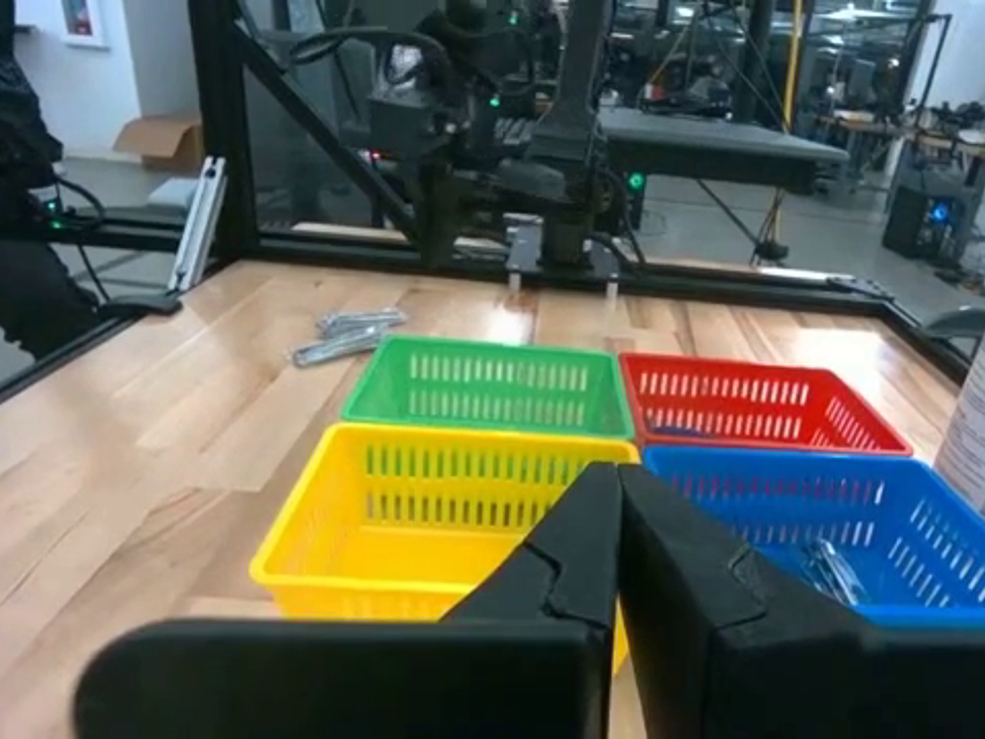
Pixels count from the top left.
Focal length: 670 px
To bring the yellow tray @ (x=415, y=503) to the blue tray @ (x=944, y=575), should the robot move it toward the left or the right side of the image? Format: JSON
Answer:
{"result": "right"}
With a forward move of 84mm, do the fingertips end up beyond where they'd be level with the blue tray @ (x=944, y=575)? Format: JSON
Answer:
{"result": false}
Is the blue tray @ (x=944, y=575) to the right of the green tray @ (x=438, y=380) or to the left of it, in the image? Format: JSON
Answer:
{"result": "right"}
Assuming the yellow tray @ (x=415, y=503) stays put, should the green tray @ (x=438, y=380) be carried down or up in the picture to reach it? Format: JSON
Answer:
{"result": "down"}
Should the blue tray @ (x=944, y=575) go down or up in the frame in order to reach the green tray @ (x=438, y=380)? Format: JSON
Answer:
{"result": "up"}
